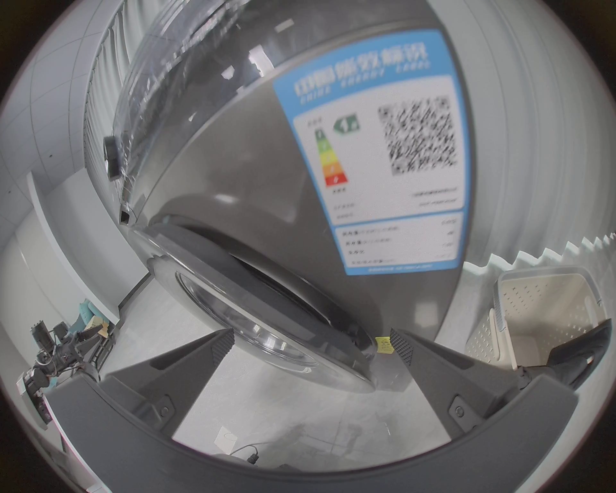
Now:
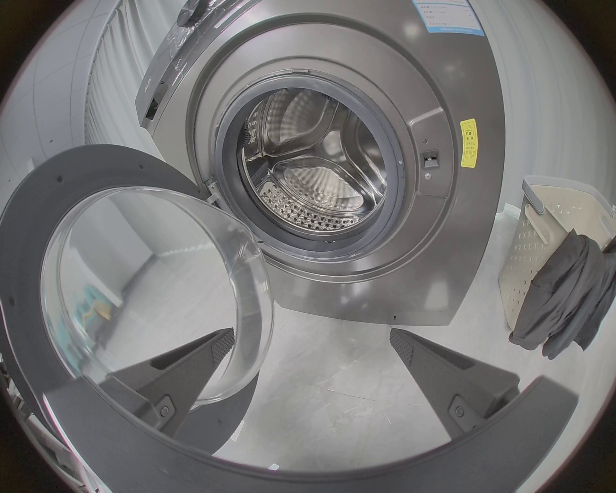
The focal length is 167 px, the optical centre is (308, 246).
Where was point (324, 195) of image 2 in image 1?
hidden
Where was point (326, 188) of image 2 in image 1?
hidden
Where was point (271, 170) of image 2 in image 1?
hidden
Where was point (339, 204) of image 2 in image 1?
hidden
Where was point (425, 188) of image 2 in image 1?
hidden
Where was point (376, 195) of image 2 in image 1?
hidden
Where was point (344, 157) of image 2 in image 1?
hidden
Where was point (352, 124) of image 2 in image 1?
hidden
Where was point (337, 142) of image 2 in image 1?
hidden
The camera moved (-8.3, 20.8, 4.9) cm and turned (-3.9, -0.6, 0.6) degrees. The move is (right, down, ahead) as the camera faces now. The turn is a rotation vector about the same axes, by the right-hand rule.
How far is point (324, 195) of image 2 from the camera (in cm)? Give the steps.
Same point in image 1: hidden, so can't triangulate
Depth by eye: about 54.8 cm
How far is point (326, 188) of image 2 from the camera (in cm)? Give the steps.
Same point in image 1: hidden, so can't triangulate
Depth by eye: about 53.9 cm
